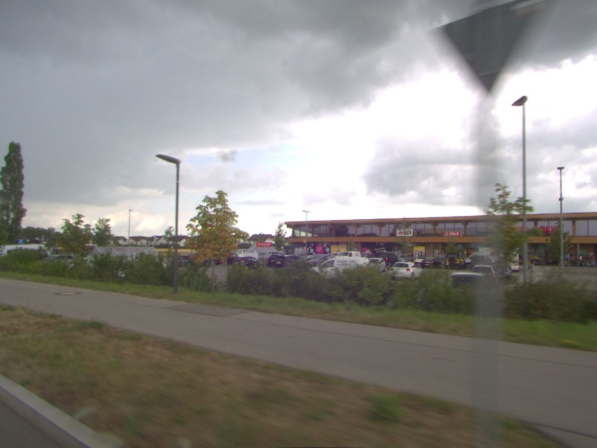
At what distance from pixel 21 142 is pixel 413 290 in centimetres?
7130

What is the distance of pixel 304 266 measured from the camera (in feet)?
40.8

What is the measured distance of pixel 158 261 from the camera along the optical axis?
713 inches

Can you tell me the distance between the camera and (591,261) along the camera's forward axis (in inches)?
2098

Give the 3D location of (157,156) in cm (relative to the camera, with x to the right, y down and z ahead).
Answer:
(-412, -189, 1096)

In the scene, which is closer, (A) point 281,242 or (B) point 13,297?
(B) point 13,297

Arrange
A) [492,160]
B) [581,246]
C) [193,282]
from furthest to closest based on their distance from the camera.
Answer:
[581,246]
[193,282]
[492,160]

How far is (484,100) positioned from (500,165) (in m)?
0.34

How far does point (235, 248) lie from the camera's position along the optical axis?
18.9 meters

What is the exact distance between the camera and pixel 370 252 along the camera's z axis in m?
71.5

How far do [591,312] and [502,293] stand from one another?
6.69 ft

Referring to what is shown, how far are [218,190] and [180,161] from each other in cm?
740

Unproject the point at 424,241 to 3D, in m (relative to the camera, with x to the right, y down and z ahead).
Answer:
(22.45, 3.07, 64.02)

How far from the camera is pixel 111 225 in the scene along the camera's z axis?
71.7 meters

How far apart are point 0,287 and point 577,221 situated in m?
72.2

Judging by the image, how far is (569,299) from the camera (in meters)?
8.30

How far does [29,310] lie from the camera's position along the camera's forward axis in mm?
8169

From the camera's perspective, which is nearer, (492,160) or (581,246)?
(492,160)

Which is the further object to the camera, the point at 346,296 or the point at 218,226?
the point at 218,226

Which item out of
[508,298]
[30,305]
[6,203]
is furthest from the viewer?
[6,203]

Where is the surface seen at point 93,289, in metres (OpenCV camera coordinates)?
(-7.26, 2.23, 13.34)

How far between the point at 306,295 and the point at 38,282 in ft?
38.0

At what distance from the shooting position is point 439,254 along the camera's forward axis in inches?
2504
